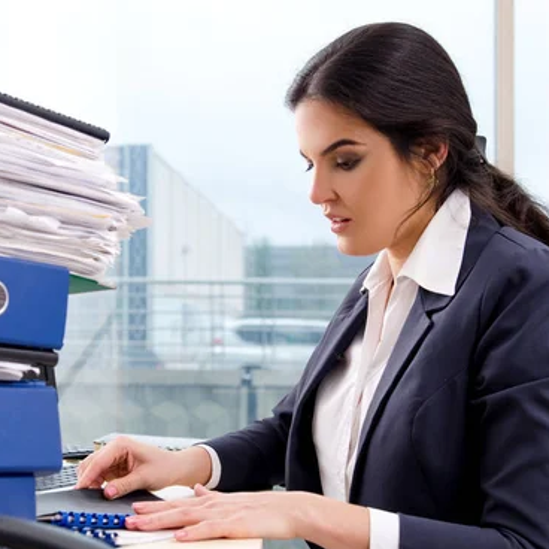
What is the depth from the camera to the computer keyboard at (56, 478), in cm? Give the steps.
Opposite edges: (35, 482), (76, 475)
Physical size parallel to the image plane ≈ 5.5 cm
Size in the image = √((76 − 35)² + (482 − 475)²) = 42 px
Focal length ≈ 920 px
Distance = focal length × physical size ÷ size in the image = 920 × 5.5 ÷ 42 = 120.5 cm
